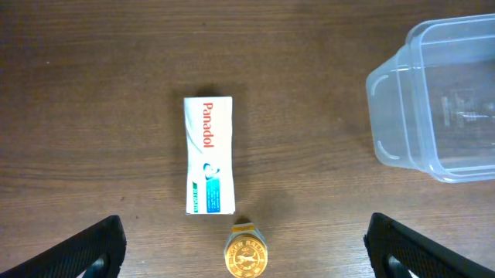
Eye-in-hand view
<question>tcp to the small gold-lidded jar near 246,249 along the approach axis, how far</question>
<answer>9.3 cm in the pointing direction.</answer>
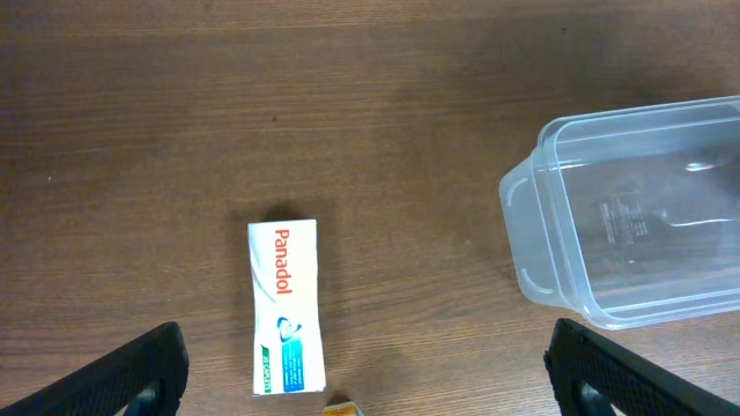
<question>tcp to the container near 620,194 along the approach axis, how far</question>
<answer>23.9 cm in the pointing direction.</answer>
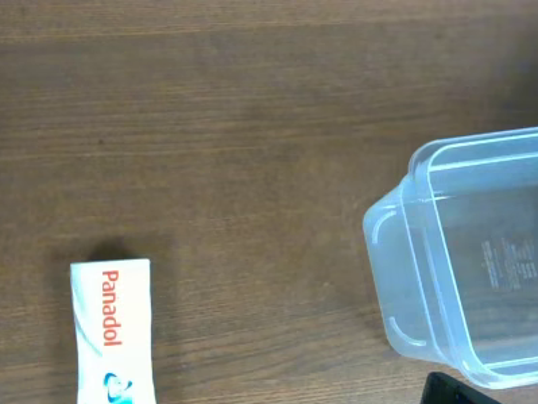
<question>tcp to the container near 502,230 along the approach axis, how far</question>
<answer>23.7 cm in the pointing direction.</answer>
